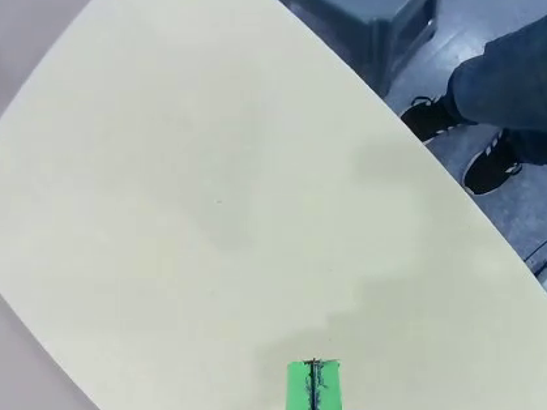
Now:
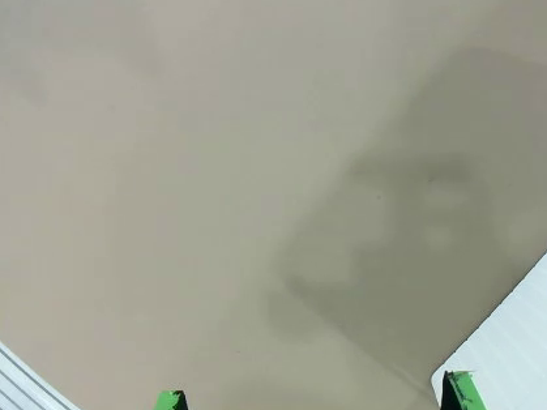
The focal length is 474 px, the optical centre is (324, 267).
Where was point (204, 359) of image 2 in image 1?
out of view
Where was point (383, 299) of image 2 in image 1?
out of view
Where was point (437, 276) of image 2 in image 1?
out of view
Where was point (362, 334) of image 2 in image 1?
out of view
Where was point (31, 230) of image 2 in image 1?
out of view
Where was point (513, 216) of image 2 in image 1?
out of view
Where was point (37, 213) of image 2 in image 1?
out of view
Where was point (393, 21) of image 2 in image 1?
out of view
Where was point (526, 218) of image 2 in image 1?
out of view
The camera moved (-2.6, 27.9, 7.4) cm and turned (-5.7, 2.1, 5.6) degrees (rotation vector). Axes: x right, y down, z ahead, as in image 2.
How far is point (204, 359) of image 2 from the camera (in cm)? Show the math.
Same point in image 1: out of view, so can't triangulate
Depth ≈ 35.8 cm
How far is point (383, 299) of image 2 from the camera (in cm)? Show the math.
Same point in image 1: out of view, so can't triangulate
Depth ≈ 34.7 cm
